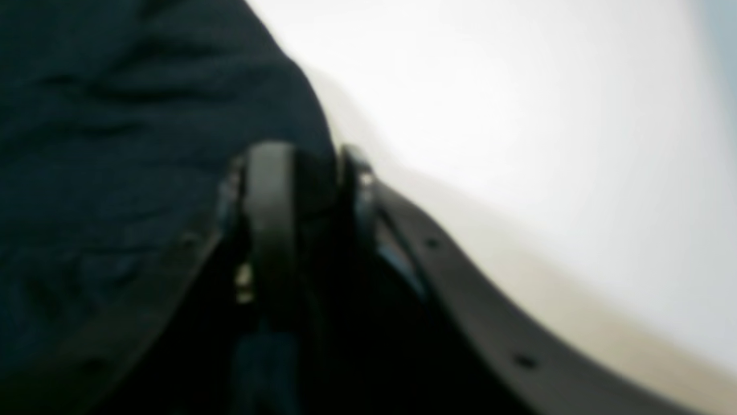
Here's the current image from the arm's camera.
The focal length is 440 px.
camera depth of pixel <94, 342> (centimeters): 5.7
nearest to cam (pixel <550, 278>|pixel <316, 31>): pixel <550, 278>
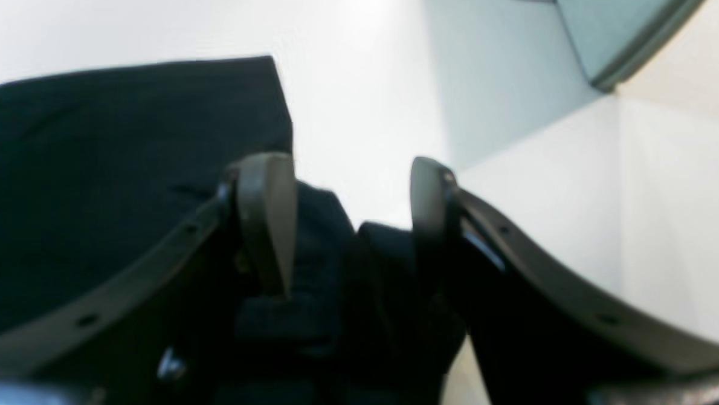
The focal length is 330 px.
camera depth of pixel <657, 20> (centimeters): 21.6
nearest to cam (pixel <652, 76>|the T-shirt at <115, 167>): T-shirt at <115, 167>
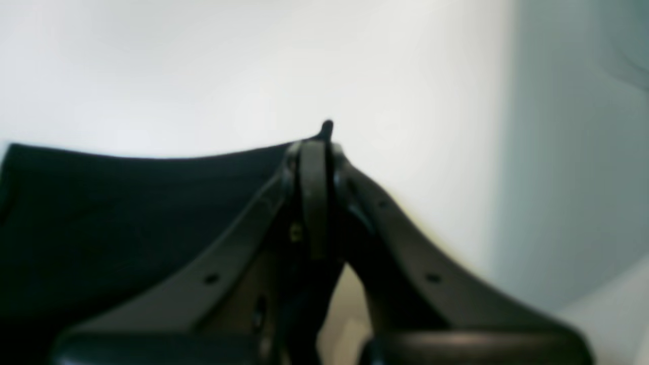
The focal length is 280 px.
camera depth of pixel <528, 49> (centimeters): 18.6
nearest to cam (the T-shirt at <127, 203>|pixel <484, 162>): T-shirt at <127, 203>
